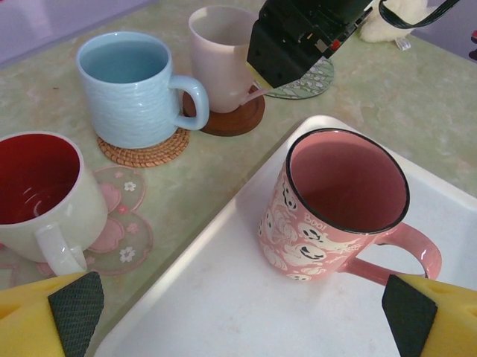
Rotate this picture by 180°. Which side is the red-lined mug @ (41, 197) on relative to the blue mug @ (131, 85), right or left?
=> right
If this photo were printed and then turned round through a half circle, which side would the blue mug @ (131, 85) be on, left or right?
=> right
